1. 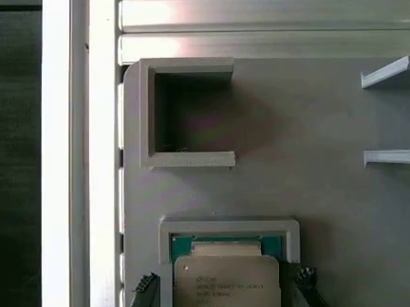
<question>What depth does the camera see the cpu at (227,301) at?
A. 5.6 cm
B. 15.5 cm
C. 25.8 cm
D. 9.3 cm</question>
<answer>B.</answer>
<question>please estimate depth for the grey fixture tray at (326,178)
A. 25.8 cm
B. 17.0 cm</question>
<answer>B.</answer>
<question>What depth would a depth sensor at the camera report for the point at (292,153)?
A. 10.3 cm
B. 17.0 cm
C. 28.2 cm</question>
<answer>B.</answer>
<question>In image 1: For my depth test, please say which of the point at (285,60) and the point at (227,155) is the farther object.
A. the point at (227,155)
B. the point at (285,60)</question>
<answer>B.</answer>
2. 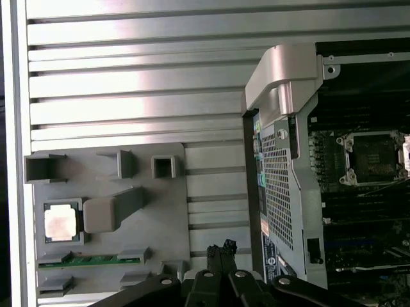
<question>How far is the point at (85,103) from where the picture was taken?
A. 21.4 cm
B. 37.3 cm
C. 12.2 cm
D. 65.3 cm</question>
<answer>B.</answer>
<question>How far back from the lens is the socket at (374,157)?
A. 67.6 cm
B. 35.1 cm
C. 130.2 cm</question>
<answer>B.</answer>
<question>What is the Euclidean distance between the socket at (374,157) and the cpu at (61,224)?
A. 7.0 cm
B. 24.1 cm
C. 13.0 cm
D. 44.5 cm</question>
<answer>D.</answer>
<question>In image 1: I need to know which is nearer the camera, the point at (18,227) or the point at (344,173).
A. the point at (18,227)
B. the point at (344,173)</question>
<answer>B.</answer>
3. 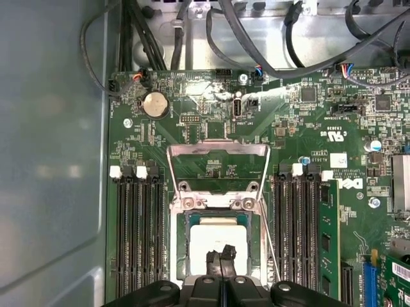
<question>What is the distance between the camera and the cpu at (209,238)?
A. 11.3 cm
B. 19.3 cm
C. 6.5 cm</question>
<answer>B.</answer>
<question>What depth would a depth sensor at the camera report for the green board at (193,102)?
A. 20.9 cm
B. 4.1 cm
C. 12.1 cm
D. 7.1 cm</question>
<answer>A.</answer>
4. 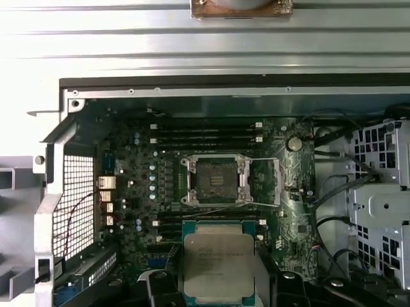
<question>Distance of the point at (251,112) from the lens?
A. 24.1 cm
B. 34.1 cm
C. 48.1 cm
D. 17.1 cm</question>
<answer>B.</answer>
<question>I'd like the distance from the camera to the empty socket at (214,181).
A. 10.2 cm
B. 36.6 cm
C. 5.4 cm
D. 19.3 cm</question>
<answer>B.</answer>
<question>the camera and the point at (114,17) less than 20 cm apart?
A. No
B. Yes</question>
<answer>A.</answer>
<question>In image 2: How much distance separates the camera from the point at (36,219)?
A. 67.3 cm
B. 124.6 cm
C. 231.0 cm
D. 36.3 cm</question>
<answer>D.</answer>
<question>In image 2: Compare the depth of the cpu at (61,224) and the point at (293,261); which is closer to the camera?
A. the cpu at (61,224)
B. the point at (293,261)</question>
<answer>B.</answer>
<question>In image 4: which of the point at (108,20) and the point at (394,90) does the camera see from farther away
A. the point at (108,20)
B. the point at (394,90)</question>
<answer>A.</answer>
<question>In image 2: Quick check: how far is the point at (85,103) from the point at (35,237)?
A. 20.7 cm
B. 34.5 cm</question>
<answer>A.</answer>
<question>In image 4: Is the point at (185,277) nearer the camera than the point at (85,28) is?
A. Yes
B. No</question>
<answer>A.</answer>
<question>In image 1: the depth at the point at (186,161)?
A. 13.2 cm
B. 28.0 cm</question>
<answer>A.</answer>
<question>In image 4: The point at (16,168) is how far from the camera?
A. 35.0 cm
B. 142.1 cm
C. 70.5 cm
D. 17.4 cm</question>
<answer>A.</answer>
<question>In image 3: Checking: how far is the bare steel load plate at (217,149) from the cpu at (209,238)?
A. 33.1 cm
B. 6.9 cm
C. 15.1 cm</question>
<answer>B.</answer>
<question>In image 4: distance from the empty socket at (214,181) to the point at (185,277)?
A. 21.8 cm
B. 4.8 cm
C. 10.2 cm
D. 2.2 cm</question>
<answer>A.</answer>
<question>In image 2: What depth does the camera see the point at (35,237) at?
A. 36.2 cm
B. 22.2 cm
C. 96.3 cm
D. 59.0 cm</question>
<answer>A.</answer>
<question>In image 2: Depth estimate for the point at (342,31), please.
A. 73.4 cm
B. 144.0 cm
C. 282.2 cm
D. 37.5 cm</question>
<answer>D.</answer>
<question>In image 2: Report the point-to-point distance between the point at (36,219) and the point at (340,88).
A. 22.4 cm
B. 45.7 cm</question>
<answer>B.</answer>
